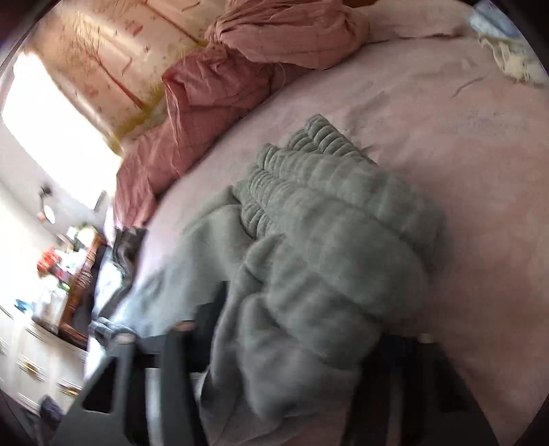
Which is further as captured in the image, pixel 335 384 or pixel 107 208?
pixel 107 208

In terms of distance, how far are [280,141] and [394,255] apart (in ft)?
0.89

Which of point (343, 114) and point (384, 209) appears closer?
point (384, 209)

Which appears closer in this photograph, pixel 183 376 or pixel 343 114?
pixel 183 376

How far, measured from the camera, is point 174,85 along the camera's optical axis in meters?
0.46

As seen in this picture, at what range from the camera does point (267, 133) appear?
345mm

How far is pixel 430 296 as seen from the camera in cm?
7.4

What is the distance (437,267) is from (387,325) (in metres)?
0.04

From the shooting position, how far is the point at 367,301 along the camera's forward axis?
0.06 metres

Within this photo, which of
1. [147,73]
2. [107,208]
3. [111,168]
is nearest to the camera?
[147,73]

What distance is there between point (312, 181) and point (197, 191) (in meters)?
0.38

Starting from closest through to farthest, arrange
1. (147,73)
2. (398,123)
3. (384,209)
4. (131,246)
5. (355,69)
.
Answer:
(384,209) < (398,123) < (355,69) < (131,246) < (147,73)

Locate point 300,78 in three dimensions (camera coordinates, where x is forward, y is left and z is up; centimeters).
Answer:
(45.2, -6.6, 40.8)

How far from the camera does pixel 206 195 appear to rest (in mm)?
373

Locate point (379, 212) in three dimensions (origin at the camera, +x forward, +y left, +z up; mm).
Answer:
(71, -38, 7)

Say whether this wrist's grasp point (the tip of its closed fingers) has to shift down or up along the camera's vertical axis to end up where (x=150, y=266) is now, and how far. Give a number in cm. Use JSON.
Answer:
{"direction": "down", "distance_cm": 3.8}

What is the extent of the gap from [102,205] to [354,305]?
5.850 ft

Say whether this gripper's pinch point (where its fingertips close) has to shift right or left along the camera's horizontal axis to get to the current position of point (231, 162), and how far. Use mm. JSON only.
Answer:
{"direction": "left", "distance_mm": 85}

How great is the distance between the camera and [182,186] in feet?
1.81

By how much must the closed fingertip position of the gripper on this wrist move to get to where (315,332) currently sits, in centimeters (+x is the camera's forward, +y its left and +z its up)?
(-6.9, -1.2, 0.4)

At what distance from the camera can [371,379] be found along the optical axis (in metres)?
0.05

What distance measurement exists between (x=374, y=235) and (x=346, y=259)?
0.01m

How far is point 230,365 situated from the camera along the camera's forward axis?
0.209ft

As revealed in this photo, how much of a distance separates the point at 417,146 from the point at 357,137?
0.220 feet

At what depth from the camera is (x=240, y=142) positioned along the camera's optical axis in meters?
0.41

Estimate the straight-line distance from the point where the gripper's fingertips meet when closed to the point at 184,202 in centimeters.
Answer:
38.9

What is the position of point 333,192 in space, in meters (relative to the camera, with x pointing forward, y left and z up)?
(0.088, -0.025, 0.017)
